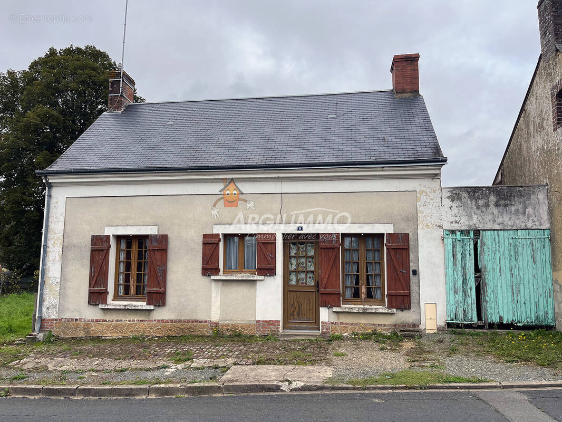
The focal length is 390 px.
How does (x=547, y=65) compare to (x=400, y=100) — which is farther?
(x=400, y=100)

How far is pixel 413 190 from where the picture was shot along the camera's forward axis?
8195mm

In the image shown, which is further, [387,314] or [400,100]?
[400,100]

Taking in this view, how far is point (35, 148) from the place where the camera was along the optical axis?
1850 centimetres

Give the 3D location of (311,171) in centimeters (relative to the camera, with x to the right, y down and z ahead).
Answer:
(66, -85, 839)

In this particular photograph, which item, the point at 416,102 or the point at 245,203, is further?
the point at 416,102

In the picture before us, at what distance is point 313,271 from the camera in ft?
28.0

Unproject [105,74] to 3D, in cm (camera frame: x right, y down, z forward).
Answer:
(-920, -716, 2038)

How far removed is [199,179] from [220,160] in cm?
67

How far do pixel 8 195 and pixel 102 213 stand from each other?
40.3ft

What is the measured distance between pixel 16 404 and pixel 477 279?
8159 millimetres

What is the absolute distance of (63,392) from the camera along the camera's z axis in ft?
18.3

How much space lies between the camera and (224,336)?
27.2 feet

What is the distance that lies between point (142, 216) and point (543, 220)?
8593mm

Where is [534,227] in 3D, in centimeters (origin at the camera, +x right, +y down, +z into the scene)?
(518, 33, 796)

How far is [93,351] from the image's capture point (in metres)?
7.53

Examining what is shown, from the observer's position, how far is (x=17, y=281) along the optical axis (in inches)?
722

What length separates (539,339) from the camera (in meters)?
7.23

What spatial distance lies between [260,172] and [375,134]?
9.97 ft

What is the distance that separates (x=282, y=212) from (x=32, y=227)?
51.3 feet

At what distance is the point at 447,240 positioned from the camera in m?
8.05
